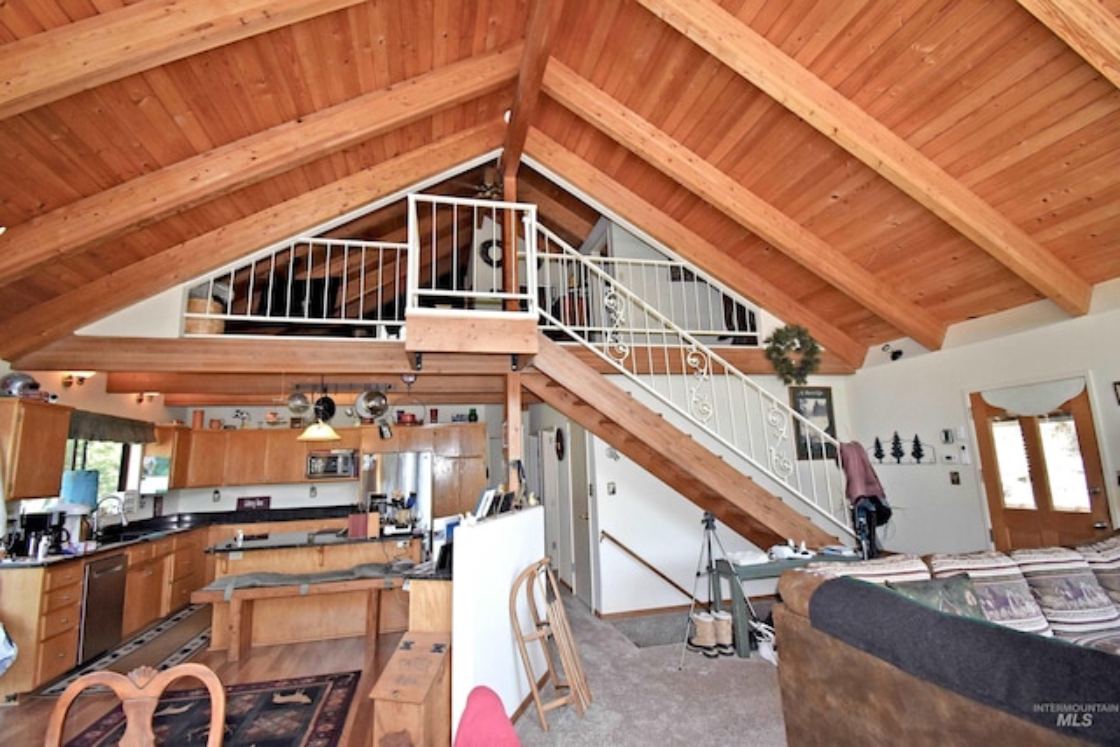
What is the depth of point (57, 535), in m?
4.29
